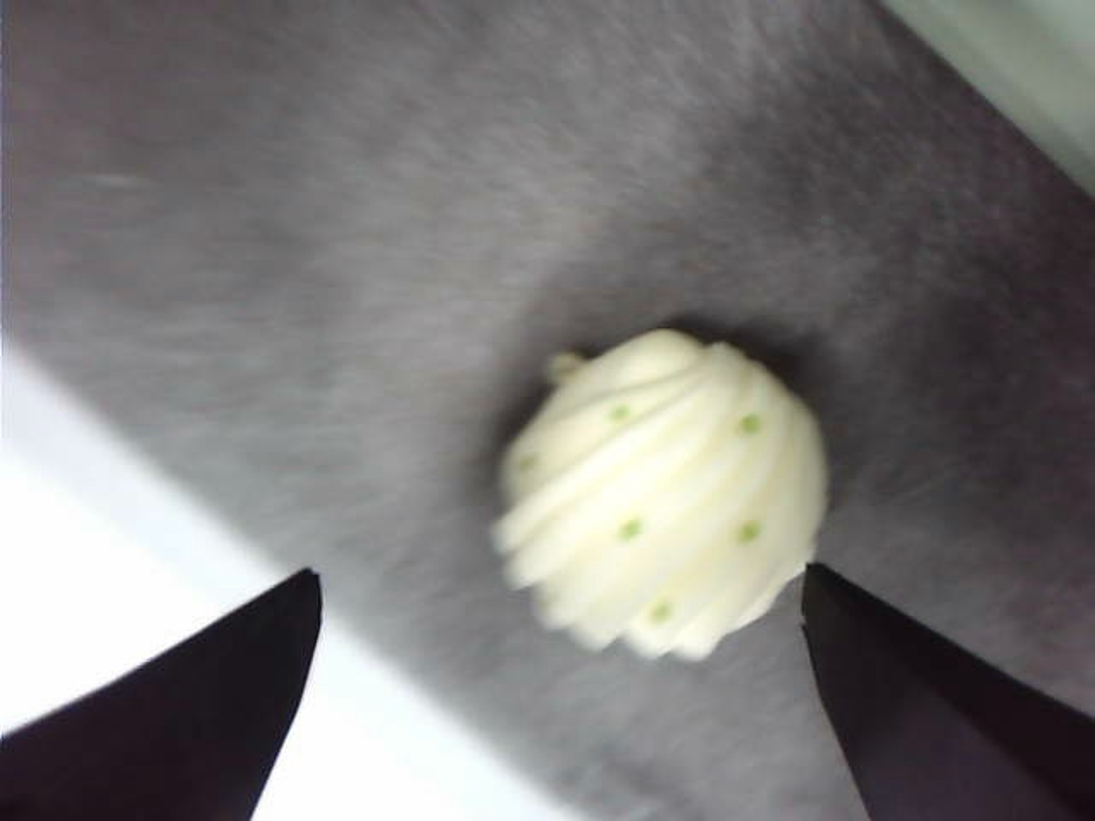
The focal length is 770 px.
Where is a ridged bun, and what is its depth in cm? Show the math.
Pixel: (666, 493)
Edge pixels: (505, 458), (814, 535)
Apparent span = √((814 - 505)² + (535 - 458)²) = 318 px
Real span ≈ 5.5 cm
Depth = focal length · real span / apparent span = 770 · 5.5 / 318 = 13.3 cm
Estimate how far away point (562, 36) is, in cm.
13.7
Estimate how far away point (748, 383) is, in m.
0.123
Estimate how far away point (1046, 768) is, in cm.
7.0
